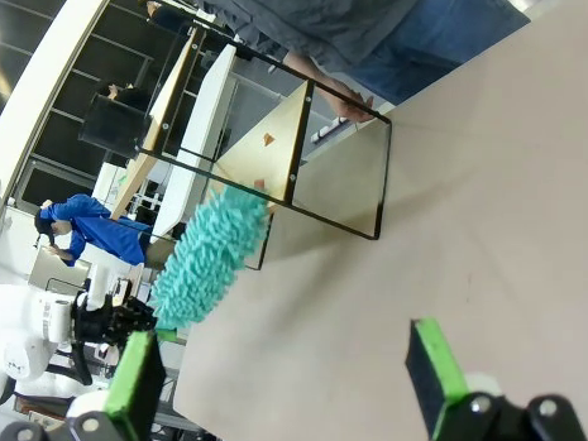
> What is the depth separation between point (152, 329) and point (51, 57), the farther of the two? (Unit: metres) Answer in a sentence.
The gap is 3.77 m.
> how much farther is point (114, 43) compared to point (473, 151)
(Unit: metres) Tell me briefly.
Roughly 4.34 m farther from the camera.
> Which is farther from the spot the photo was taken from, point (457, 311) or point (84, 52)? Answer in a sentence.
Point (84, 52) is the farther one.
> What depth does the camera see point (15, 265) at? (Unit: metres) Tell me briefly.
Close to 4.64 m.
